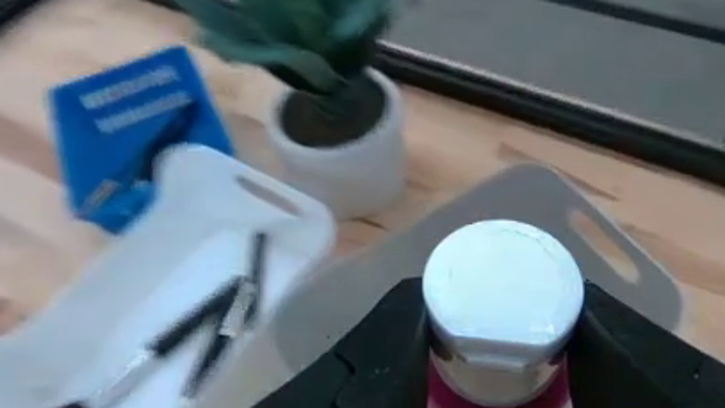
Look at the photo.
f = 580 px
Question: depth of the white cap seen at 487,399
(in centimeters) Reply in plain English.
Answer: The picture puts the white cap seen at 487,399 at a depth of 10 centimeters.

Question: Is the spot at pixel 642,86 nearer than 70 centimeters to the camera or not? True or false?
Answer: False.

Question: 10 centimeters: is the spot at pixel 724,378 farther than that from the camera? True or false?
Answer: False.

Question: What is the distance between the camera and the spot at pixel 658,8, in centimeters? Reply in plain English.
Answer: The camera's distance to the spot at pixel 658,8 comes out to 185 centimeters.

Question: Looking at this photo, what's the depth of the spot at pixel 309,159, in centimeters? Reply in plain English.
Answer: Judging by eye, the spot at pixel 309,159 is 40 centimeters from the camera.

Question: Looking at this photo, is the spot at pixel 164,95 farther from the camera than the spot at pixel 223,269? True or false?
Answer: True.

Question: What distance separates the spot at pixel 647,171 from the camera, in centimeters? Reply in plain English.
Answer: In this image, the depth of the spot at pixel 647,171 is roughly 43 centimeters.

